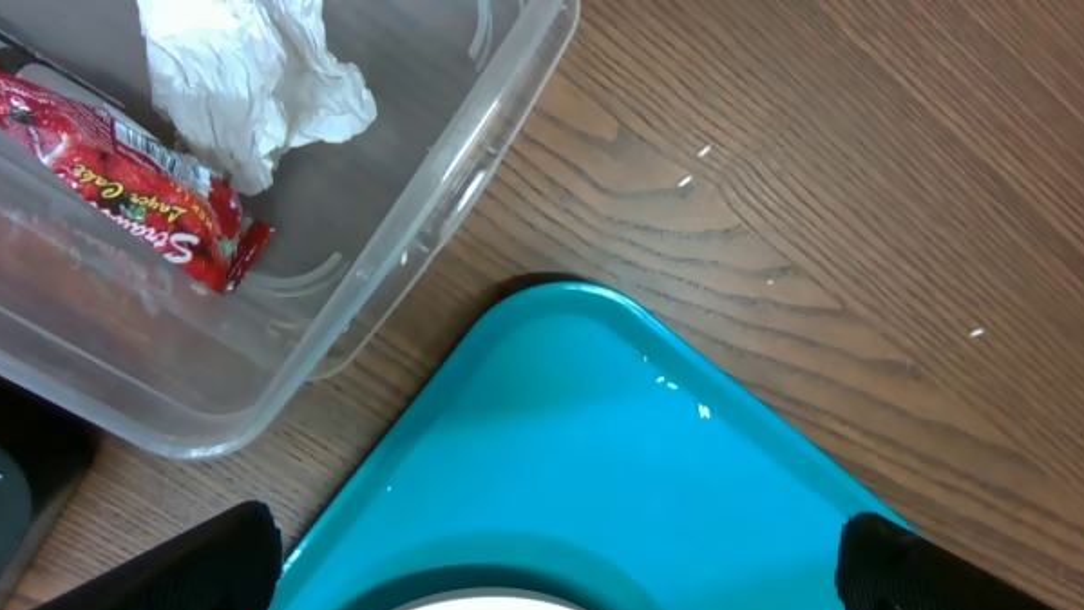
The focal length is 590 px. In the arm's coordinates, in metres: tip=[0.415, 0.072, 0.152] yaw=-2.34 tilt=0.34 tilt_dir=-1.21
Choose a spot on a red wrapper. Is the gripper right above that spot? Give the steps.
Red wrapper: pixel (118, 172)
Where the gripper would land: (502, 354)
Offset right in the picture ≈ -0.126 m
Offset up in the picture ≈ 0.067 m
Picture right, in the arm's axes = (cos(yaw), sin(yaw)) = (cos(-2.34), sin(-2.34)) = (-0.696, -0.718)
Picture up, in the arm's axes = (-sin(yaw), cos(yaw)) = (0.718, -0.696)
Move = offset right × picture right + offset up × picture up = -0.126 × (-0.696, -0.718) + 0.067 × (0.718, -0.696) = (0.136, 0.044) m
New position = tip + move = (0.415, 0.072) + (0.136, 0.044) = (0.551, 0.116) m
Length of the move = √(0.136² + 0.044²) = 0.143 m
Lined up (within 0.02 m)? 0.143 ≥ 0.02, so no
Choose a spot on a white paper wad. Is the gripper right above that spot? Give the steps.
White paper wad: pixel (252, 82)
Where the gripper would land: (502, 354)
Offset right in the picture ≈ -0.078 m
Offset up in the picture ≈ 0.094 m
Picture right, in the arm's axes = (cos(yaw), sin(yaw)) = (cos(-2.34), sin(-2.34)) = (-0.696, -0.718)
Picture up, in the arm's axes = (-sin(yaw), cos(yaw)) = (0.718, -0.696)
Move = offset right × picture right + offset up × picture up = -0.078 × (-0.696, -0.718) + 0.094 × (0.718, -0.696) = (0.122, -0.009) m
New position = tip + move = (0.415, 0.072) + (0.122, -0.009) = (0.537, 0.063) m
Length of the move = √(0.122² + (-0.009)²) = 0.122 m
Lined up (within 0.02 m)? 0.122 ≥ 0.02, so no
